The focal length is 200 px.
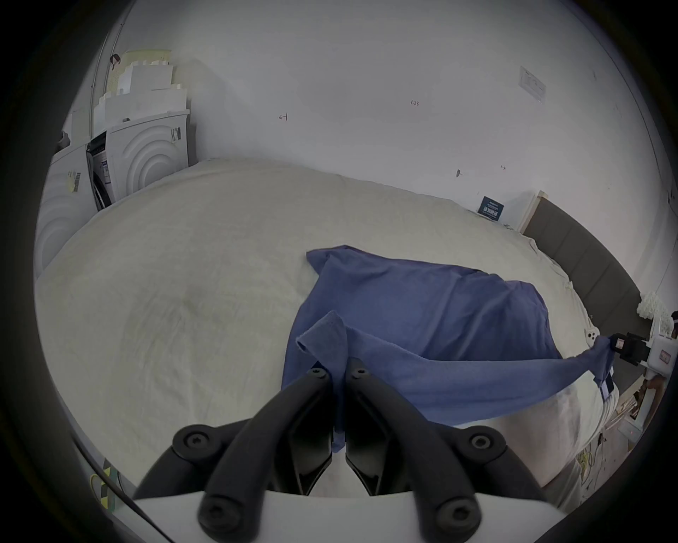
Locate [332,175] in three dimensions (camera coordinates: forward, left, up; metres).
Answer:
(0.893, 0.034, 0.466)

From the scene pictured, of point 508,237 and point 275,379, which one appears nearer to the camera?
point 275,379

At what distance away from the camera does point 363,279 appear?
0.339 m

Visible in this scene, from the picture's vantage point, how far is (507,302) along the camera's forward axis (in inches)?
13.72

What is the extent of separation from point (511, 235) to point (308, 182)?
1.075 meters

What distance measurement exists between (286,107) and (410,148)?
0.688m

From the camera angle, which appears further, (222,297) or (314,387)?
(222,297)

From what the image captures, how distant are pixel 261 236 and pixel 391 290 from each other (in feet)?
0.923

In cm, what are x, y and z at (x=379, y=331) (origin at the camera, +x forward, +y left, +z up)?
(27.6, -5.8, -8.5)

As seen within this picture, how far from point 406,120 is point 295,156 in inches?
24.48

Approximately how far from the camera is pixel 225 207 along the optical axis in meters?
0.468

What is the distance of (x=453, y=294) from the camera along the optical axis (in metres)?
0.357

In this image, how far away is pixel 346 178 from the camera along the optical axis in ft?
2.903

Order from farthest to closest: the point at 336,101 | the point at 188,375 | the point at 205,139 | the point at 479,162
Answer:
1. the point at 205,139
2. the point at 479,162
3. the point at 336,101
4. the point at 188,375

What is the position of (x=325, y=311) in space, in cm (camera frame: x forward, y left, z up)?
(27.8, 2.0, -5.5)

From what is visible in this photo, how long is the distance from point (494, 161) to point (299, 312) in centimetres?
127.6

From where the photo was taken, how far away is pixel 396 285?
13.84 inches

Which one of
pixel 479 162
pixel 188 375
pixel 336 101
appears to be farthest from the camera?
pixel 479 162

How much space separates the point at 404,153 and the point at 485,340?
37.87 inches

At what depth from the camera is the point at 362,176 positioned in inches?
39.48

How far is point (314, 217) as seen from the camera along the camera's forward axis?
0.492 m

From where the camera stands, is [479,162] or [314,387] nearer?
[314,387]

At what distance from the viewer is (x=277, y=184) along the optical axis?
65.3cm
